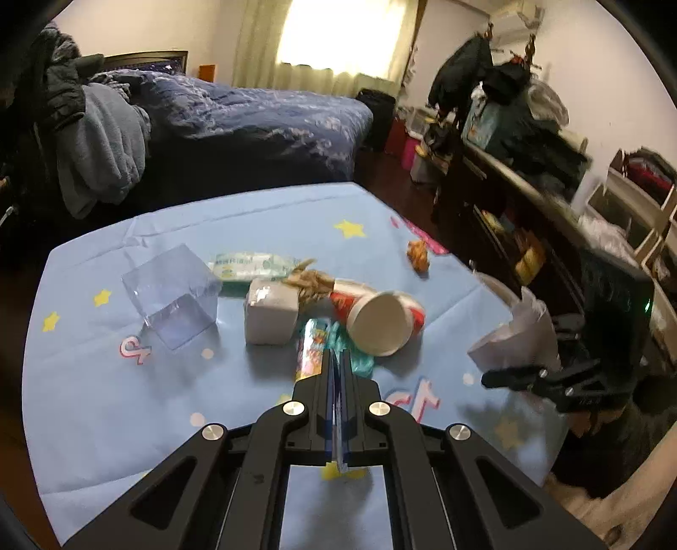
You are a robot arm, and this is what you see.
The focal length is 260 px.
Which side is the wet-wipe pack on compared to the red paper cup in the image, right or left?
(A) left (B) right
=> A
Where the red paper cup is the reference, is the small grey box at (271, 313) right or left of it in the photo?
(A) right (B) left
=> B
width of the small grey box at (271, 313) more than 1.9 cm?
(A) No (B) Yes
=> B
